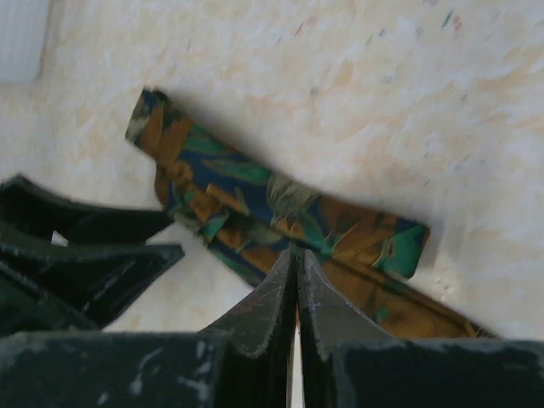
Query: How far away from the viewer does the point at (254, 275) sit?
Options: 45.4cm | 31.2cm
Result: 31.2cm
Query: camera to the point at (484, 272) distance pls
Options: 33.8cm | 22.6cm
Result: 22.6cm
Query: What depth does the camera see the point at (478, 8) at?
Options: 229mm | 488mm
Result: 229mm
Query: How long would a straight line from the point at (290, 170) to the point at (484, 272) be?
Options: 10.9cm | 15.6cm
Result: 15.6cm
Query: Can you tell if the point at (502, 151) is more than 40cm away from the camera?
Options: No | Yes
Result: No
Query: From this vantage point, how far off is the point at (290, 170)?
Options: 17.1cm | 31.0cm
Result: 31.0cm
